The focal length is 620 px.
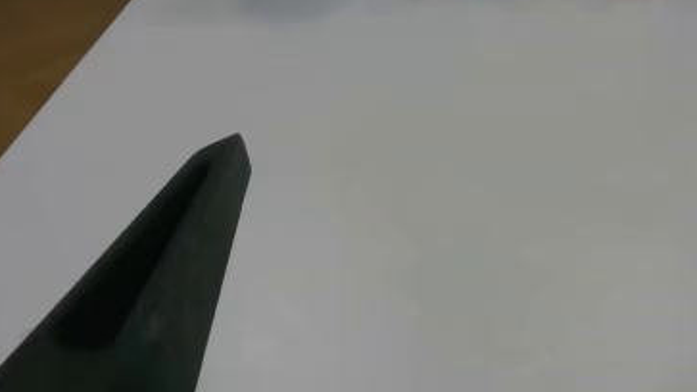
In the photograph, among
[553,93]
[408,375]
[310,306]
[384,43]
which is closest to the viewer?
[408,375]

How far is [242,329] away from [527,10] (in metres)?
0.318

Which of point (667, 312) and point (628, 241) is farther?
point (628, 241)

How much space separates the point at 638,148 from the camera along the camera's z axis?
32.6 centimetres

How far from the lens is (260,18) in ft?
1.553

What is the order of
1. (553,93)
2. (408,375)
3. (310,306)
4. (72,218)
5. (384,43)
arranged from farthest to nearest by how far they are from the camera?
(384,43)
(553,93)
(72,218)
(310,306)
(408,375)

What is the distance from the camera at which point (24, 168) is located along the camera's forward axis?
36.9 cm

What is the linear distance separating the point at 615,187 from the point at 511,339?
0.365 feet

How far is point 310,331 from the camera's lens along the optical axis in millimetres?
267

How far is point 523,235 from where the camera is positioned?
29.0 centimetres

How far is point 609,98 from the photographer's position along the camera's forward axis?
36.2cm

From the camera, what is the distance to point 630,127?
1.114 ft

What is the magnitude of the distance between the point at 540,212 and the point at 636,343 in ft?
0.268

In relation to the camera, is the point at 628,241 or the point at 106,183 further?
the point at 106,183

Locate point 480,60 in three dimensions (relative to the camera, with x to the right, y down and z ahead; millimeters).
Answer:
(89, -91, 406)

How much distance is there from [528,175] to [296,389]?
16.1 cm

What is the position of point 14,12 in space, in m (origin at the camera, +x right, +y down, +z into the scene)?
(-1.081, -0.605, 2.202)

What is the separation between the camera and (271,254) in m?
0.301

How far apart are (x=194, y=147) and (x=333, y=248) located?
115 millimetres

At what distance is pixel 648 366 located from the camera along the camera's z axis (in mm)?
233

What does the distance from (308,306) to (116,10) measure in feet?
6.914

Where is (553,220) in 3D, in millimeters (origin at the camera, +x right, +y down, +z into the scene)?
(102, 12, 295)
